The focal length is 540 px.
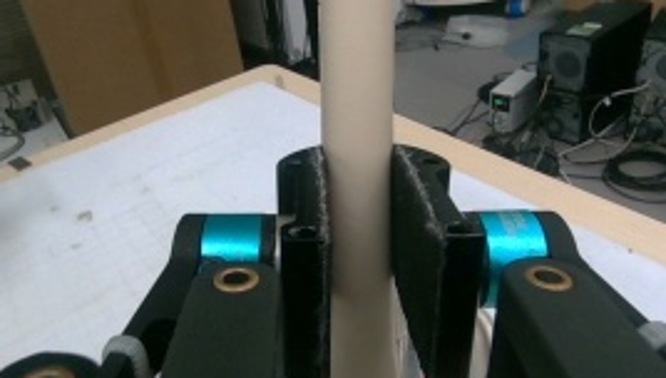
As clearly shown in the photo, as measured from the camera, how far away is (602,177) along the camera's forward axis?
63.51 inches

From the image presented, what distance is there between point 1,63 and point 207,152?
213.4cm

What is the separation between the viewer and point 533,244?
0.267 feet

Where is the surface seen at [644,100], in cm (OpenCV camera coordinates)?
(92.6, -26.4, 164.9)

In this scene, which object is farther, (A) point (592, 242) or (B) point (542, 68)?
(B) point (542, 68)

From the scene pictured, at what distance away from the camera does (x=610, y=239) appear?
0.483 metres

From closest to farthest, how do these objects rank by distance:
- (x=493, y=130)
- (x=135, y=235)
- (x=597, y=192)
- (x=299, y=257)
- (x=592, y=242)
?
(x=299, y=257)
(x=592, y=242)
(x=135, y=235)
(x=597, y=192)
(x=493, y=130)

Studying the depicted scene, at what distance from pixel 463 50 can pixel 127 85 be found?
1.543 metres

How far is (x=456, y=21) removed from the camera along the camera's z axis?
2.781 m

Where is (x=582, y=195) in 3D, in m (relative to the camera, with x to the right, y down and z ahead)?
(0.243, 0.006, 0.541)

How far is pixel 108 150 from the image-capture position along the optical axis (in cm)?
72.3

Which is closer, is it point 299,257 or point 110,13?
point 299,257

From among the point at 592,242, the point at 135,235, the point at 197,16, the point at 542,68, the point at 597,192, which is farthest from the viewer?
the point at 197,16

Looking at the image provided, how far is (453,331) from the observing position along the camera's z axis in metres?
0.082

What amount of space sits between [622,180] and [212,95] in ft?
4.114

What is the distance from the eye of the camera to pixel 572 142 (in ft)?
5.795

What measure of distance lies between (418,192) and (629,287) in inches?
15.48

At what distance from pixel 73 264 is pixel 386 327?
482 mm

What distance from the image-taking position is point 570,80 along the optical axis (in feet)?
5.501

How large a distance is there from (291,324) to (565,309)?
0.121ft

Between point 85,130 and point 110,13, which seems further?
point 85,130

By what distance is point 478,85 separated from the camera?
7.460ft

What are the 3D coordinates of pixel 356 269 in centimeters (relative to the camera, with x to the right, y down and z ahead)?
(0.5, 1.7, 11.5)
